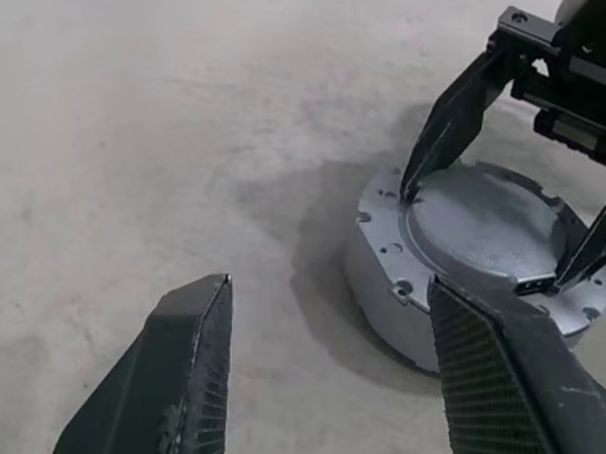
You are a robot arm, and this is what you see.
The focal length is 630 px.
[INFO] closer to camera (pixel (395, 136) vs pixel (341, 29)): Pixel (395, 136)
[INFO] distance from camera to pixel (325, 304): 24 cm
[INFO] depth to pixel (461, 165): 26 cm
[INFO] more distant of pixel (533, 326) / pixel (226, 83): Pixel (226, 83)
